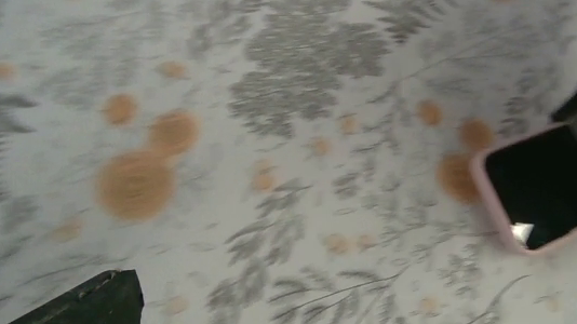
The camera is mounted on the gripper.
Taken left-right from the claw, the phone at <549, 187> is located 13 centimetres to the right.
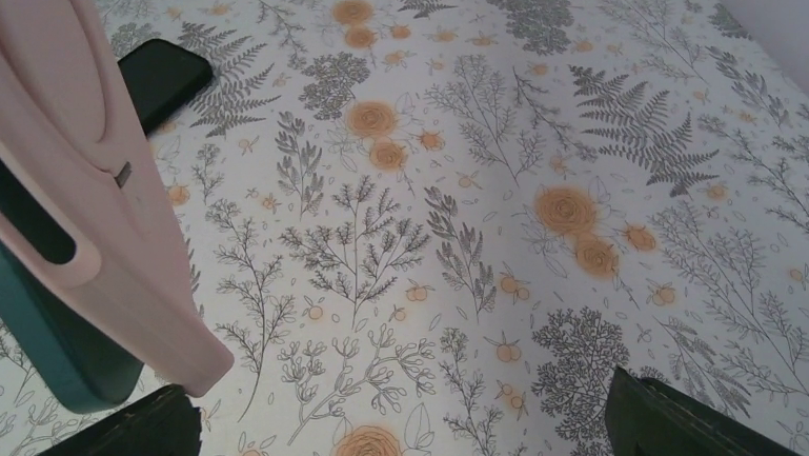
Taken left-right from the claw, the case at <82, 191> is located 6 centimetres to the left.
